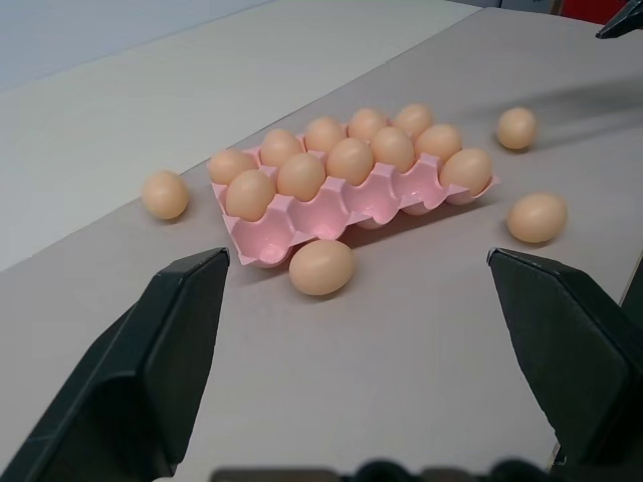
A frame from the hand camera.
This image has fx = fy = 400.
Input: Straight-line distance, point [397, 88] to point [558, 163]? (in inches)
Output: Around 9.0 in, point to point.
Input: Straight-line distance, point [70, 268] to point [260, 356]? (in inches)
Output: Around 7.1 in, point to point.
Input: Straight-line distance, point [110, 74] to point [274, 383]? (in inches)
Output: Around 23.3 in, point to point.
Input: Tell me if point [370, 249] is nearer to the camera than 8 in. True or false?
Output: false
Input: point [110, 74] further than 50 in from cam
True or false?
Output: false
